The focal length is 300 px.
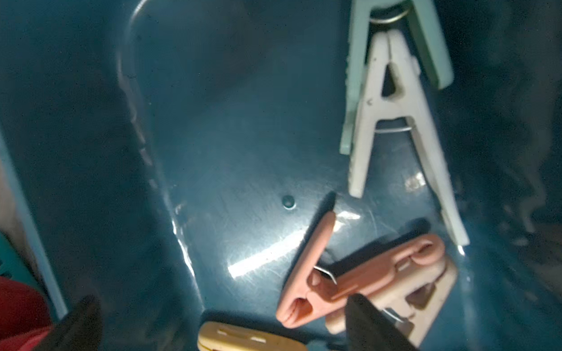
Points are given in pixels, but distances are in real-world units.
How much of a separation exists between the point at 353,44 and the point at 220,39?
0.055 metres

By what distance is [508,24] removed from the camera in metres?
0.089

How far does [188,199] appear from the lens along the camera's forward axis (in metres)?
0.155

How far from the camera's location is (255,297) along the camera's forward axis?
6.63 inches

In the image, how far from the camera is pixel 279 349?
0.167m

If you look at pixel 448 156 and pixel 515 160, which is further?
pixel 448 156

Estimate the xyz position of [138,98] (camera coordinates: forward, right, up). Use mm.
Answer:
(138, -72, 36)

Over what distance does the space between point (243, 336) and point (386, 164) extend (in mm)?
112

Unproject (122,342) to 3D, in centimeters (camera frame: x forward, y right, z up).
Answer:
(13.0, -7.0, -6.9)

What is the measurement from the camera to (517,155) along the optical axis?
10.5 cm

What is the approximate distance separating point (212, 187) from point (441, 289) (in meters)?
0.102

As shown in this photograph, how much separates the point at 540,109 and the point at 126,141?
0.151 m

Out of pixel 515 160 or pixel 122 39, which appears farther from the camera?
pixel 122 39

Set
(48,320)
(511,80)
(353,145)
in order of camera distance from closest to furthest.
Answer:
1. (511,80)
2. (353,145)
3. (48,320)

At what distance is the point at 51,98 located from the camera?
0.102m

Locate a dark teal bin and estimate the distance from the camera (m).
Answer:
[79,106], 0.114 m

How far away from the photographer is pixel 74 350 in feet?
0.243

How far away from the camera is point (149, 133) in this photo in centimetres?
14.4
